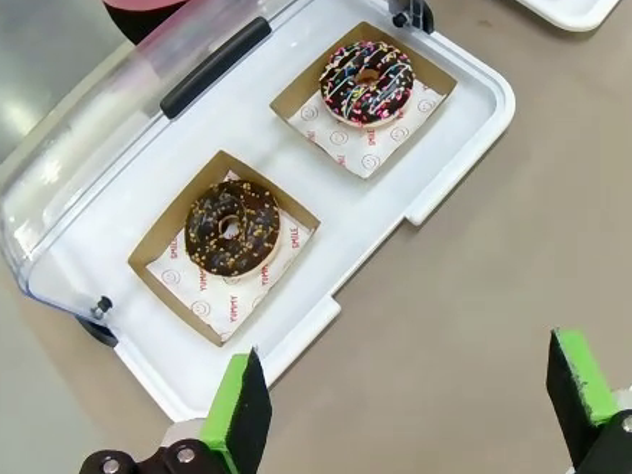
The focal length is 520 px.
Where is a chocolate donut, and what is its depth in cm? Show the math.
Position in the image: (231, 206)
Edge pixels: (231, 180), (231, 277)
Apparent size = 277 - 180 = 97 px
Real size: about 8.9 cm
Depth = focal length * real size / apparent size = 520 * 8.9 / 97 = 47.7 cm
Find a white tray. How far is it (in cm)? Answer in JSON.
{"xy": [173, 362], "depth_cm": 43.2}
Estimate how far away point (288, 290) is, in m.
0.461
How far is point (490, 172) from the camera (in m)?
0.512
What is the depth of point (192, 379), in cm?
42.7
